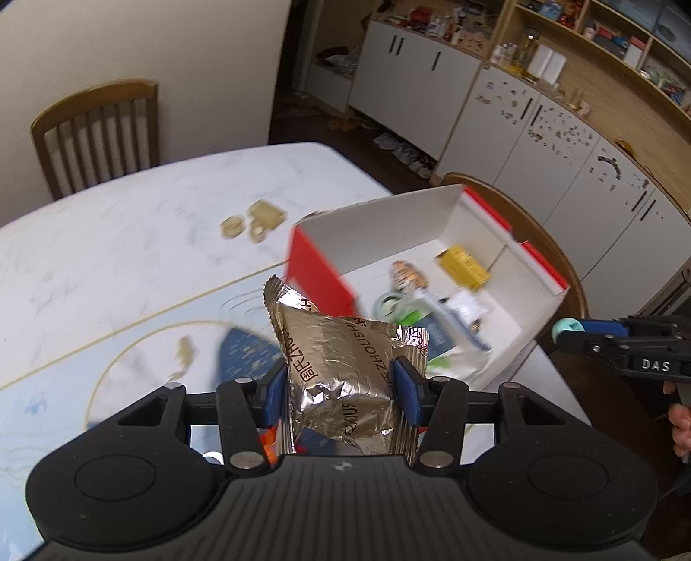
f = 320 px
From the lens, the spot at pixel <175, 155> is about 110.3 centimeters away.
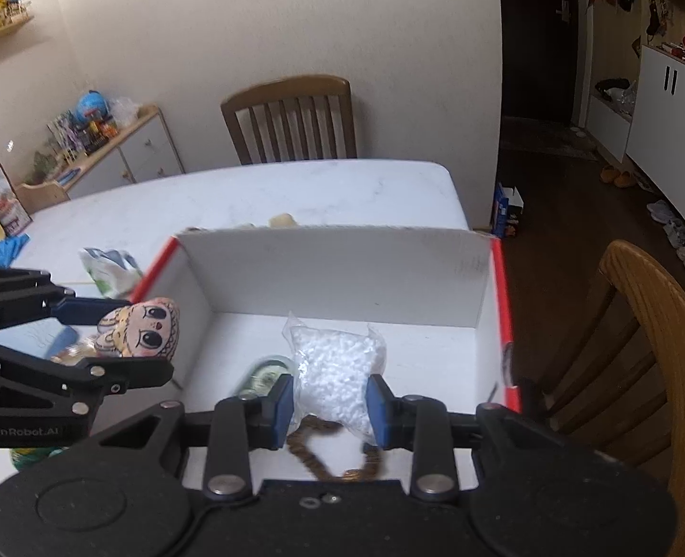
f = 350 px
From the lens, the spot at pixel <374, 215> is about 46.3 centimeters away.
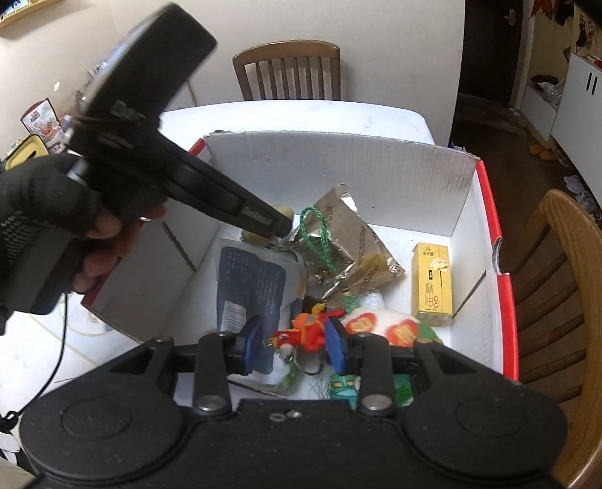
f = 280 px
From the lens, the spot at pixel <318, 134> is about 24.0 centimeters away.
